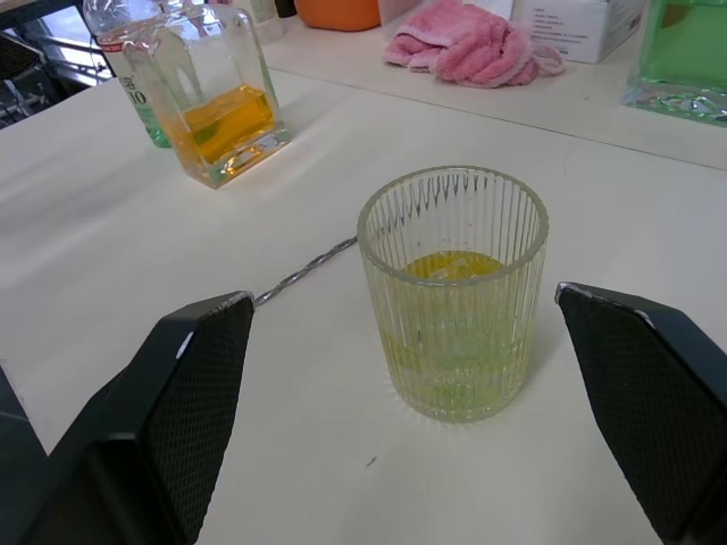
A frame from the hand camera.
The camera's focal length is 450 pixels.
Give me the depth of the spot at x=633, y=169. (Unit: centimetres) About 31.0 centimetres
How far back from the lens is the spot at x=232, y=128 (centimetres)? About 37.2 centimetres
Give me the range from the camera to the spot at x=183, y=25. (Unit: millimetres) About 325 millimetres
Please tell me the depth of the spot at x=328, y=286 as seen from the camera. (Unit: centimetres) About 27.7 centimetres
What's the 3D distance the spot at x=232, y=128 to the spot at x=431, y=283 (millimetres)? About 292 millimetres
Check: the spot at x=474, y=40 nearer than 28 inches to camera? Yes
